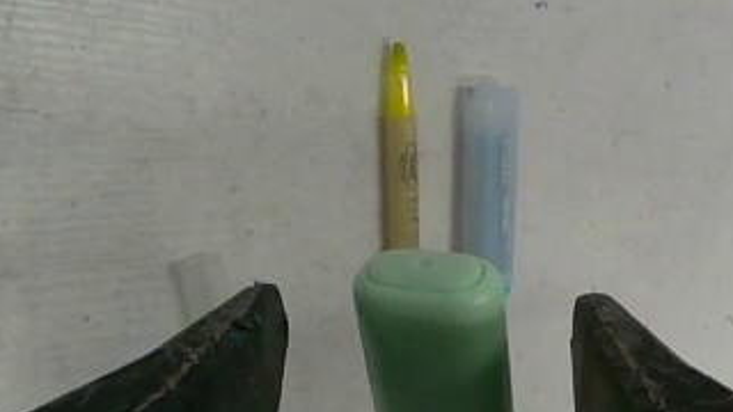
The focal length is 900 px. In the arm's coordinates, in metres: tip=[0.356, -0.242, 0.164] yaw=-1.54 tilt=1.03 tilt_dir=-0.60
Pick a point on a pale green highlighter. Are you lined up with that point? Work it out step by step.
Pale green highlighter: at (431, 310)
Spot straight below the gripper: (424, 311)
Error right in the image ≈ -0.008 m
Error up in the image ≈ 0.003 m
Image right, in the arm's axes = (cos(yaw), sin(yaw)) = (cos(-1.54), sin(-1.54)) = (0.031, -1.000)
Image up, in the arm's axes = (-sin(yaw), cos(yaw)) = (1.000, 0.031)
Move = error right × image right + error up × image up = -0.008 × (0.031, -1.000) + 0.003 × (1.000, 0.031) = (0.003, 0.008) m
New position = tip + move = (0.356, -0.242) + (0.003, 0.008) = (0.359, -0.234) m
Distance to move = √(0.003² + 0.008²) = 0.009 m
Lined up (within 0.02 m)? 0.009 < 0.02, so yes
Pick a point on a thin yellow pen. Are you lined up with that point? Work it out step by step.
Thin yellow pen: at (399, 122)
Spot straight below the gripper: (424, 311)
Error right in the image ≈ 0.110 m (as if seen from straight overhead; perspective puts the point's pixel left of the landing spot)
Error up in the image ≈ 0.027 m
Image right, in the arm's axes = (cos(yaw), sin(yaw)) = (cos(-1.54), sin(-1.54)) = (0.031, -1.000)
Image up, in the arm's axes = (-sin(yaw), cos(yaw)) = (1.000, 0.031)
Move = error right × image right + error up × image up = 0.110 × (0.031, -1.000) + 0.027 × (1.000, 0.031) = (0.030, -0.109) m
New position = tip + move = (0.356, -0.242) + (0.030, -0.109) = (0.386, -0.351) m
Distance to move = √(0.030² + (-0.109)²) = 0.113 m
Lined up (within 0.02 m)? 0.113 ≥ 0.02, so no
